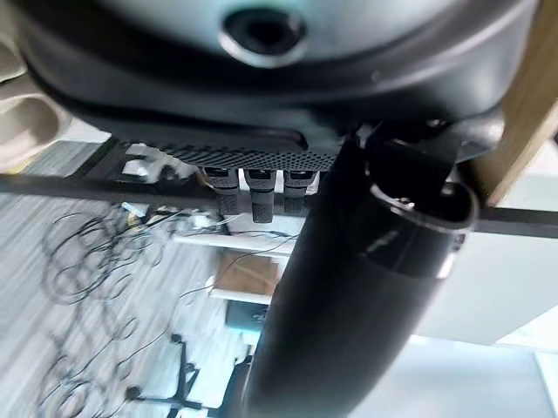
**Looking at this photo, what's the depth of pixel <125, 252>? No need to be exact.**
Roughly 101 cm.

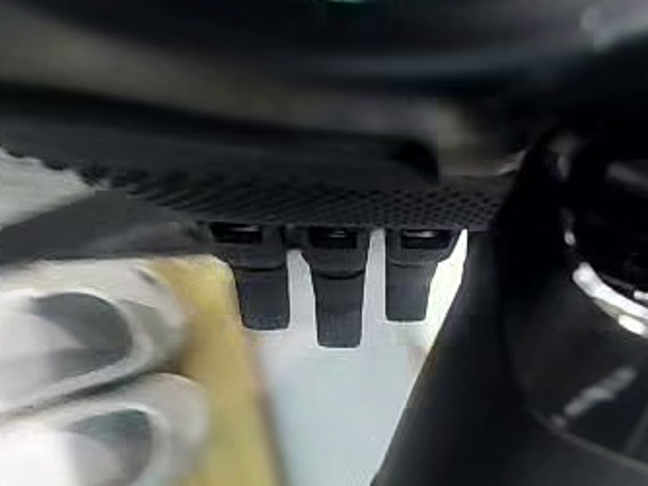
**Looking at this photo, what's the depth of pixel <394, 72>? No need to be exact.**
Roughly 5 cm.

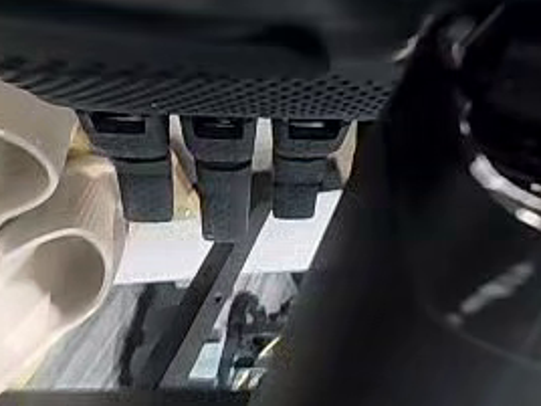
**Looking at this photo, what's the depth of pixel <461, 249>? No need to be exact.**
Roughly 5 cm.

